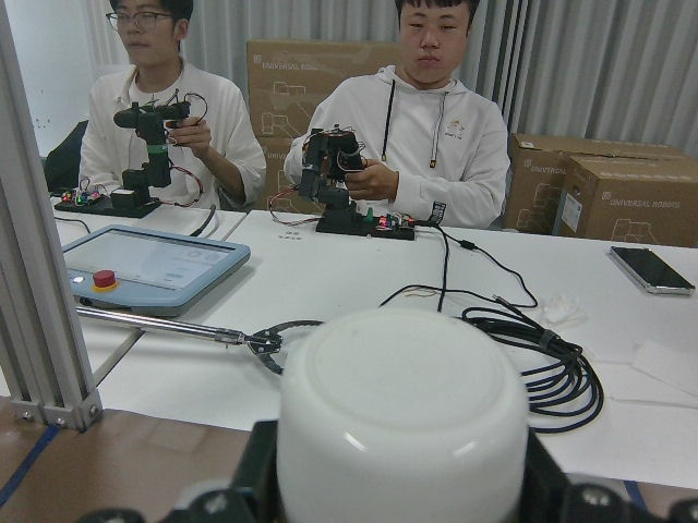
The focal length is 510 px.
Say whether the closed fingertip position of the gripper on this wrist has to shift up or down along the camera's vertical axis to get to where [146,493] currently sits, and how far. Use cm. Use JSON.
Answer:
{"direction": "down", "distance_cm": 11.7}

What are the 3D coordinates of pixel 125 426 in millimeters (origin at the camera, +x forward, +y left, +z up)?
(436, 194, -142)

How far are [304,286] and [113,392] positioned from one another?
1.074ft

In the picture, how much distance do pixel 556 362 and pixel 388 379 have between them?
609 mm

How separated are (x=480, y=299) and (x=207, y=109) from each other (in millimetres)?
923

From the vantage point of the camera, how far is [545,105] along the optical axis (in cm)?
297.4

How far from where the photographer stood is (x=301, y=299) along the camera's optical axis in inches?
30.91

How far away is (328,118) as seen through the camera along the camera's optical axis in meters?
1.356

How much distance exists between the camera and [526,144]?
9.157 feet

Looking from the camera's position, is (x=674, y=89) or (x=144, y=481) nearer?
(x=144, y=481)

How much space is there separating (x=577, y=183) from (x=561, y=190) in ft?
0.753

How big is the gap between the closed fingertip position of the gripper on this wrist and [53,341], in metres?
0.328

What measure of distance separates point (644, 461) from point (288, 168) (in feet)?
3.474

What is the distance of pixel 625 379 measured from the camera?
2.093ft

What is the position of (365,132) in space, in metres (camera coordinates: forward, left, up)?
(1.329, -0.038, 0.339)

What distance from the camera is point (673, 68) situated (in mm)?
2858

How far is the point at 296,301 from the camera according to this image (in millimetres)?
778

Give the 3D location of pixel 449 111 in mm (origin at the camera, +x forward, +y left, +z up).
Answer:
(1295, -252, 383)

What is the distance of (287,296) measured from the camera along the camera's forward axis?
786 mm

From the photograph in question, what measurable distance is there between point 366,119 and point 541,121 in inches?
80.93

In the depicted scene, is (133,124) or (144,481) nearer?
(144,481)

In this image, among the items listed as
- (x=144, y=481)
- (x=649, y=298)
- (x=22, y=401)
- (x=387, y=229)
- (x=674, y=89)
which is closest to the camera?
(x=144, y=481)

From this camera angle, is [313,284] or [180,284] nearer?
[180,284]

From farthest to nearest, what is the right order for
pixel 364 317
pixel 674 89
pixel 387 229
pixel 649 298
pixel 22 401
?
pixel 674 89 → pixel 387 229 → pixel 649 298 → pixel 22 401 → pixel 364 317

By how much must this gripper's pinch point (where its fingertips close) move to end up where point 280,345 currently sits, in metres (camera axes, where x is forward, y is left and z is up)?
(0.512, 0.105, -0.054)

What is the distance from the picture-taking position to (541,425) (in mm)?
562

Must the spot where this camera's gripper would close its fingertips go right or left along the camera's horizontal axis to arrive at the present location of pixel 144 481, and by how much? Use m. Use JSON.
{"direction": "left", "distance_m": 0.171}
